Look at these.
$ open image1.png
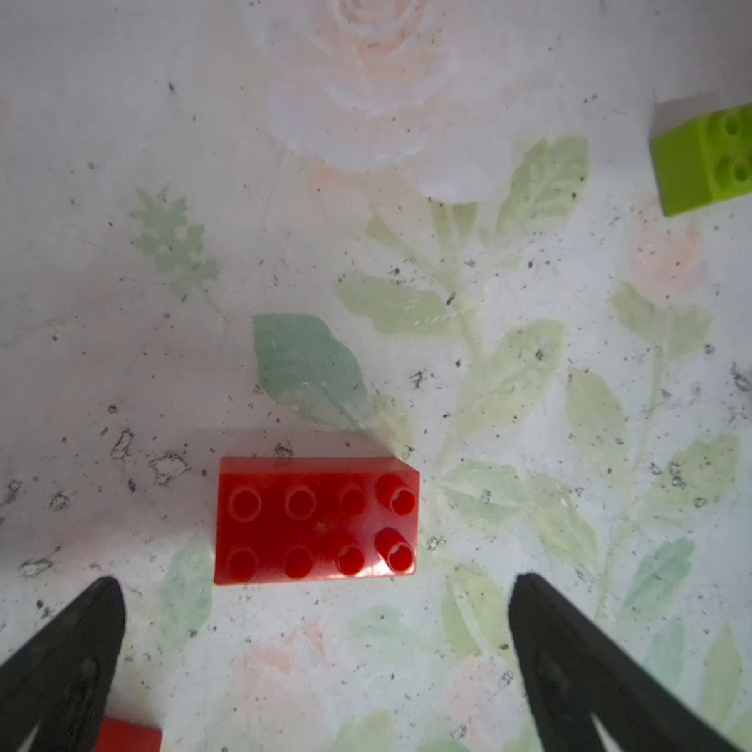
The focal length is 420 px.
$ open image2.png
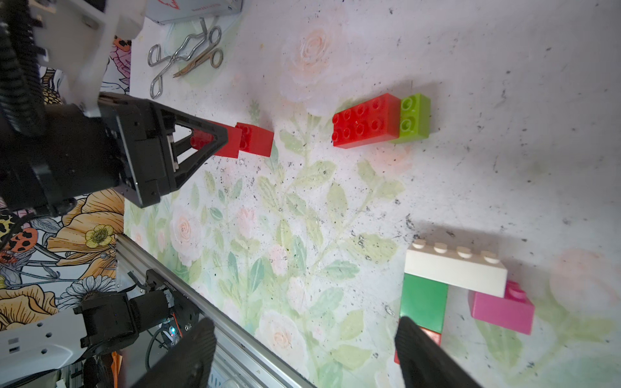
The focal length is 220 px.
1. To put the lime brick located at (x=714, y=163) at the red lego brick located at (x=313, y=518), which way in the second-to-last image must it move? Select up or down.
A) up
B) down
B) down
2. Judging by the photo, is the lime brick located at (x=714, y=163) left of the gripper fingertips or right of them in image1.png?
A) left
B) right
B) right
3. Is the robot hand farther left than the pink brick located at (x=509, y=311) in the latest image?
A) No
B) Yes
B) Yes
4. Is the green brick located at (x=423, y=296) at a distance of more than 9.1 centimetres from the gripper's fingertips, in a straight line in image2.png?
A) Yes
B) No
A) Yes
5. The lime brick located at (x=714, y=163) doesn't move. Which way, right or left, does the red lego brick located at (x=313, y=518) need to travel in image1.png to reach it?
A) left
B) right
B) right
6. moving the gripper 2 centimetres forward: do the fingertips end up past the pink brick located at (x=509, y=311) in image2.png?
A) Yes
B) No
B) No
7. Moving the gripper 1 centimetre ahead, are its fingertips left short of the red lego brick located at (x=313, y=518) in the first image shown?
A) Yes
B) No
A) Yes
